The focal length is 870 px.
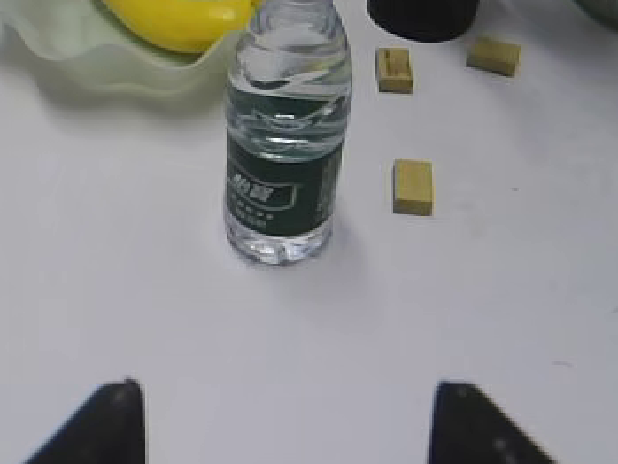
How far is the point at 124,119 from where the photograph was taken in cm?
52.1

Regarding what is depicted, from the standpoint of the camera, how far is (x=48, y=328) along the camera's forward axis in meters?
0.416

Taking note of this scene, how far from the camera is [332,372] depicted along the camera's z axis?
41.5 centimetres

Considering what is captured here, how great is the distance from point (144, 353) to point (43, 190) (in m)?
0.124

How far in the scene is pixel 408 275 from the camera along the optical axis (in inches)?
18.10

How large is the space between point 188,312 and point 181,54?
8.07 inches

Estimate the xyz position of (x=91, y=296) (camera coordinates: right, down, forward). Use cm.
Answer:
(-10.9, 3.2, 43.0)

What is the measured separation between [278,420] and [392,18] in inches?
12.55

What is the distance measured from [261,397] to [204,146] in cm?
17.3

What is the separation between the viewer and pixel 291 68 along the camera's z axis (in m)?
0.368

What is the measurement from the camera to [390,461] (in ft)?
1.270

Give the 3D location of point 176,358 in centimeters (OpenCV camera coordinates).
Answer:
(-6.3, 6.0, 41.1)

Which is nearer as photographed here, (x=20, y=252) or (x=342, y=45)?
(x=342, y=45)

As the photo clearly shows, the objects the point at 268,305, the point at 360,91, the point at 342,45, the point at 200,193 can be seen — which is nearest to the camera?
the point at 342,45

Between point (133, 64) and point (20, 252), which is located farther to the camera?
point (133, 64)

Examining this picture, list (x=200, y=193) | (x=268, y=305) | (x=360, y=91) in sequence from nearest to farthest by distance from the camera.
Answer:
(x=268, y=305), (x=200, y=193), (x=360, y=91)

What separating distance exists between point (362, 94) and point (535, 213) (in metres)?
0.134

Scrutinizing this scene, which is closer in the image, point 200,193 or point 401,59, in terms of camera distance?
point 200,193

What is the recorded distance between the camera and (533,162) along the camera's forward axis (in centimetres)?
52.9

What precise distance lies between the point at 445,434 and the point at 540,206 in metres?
0.414

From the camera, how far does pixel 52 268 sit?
0.441m

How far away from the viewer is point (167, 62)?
21.88 inches

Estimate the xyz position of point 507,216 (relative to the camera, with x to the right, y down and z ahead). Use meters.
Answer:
(0.111, -0.009, 0.495)
